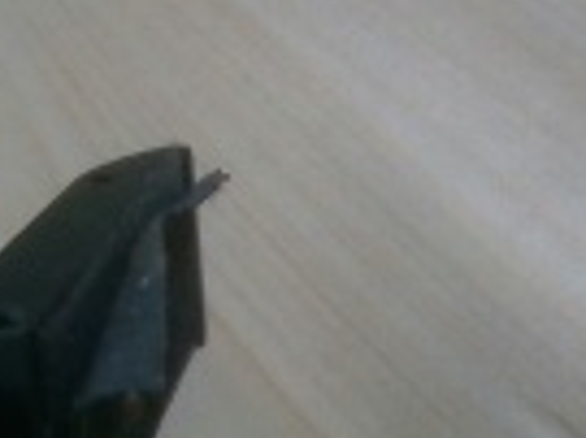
**How much distance separates the camera from the point at <28, 136>? Use cm. Digits only.**
16.6

**Give me the depth of the point at <488, 349>. Use cm. Digits only.**
12.8

**How far away from the viewer does the point at <301, 149> sit? Use cm. Digits only.**
15.0

**Quick one: the point at <6, 409> nearer the lens than the point at <501, 106>? Yes or no?**
Yes

**What's the distance to the point at <405, 275> from the camera position? Use cm. Digits only.**
13.6

**What depth does the camera see the point at <436, 422> at? Use cm. Digits only.**
12.6

